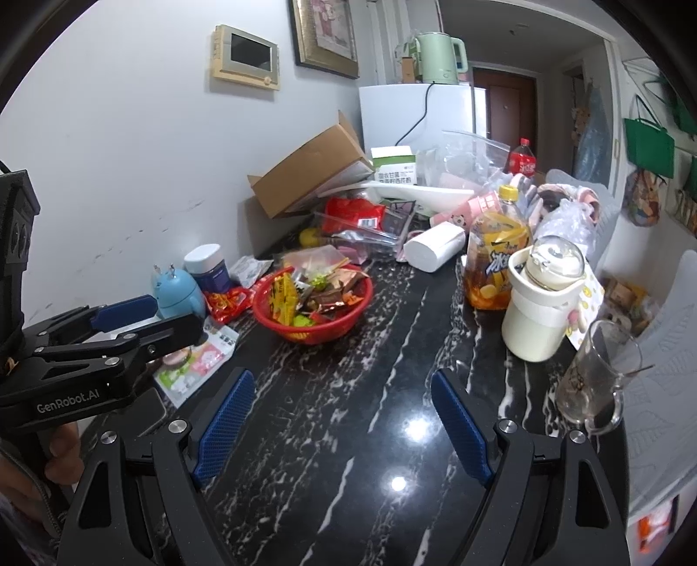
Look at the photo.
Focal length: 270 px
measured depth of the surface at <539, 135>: 2.27 m
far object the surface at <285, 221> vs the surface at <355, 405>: the surface at <285, 221>
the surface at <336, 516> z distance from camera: 0.19 m
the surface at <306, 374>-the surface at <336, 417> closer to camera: the surface at <336, 417>
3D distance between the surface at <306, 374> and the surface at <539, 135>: 3.88 m
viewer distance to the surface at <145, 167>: 0.33 m
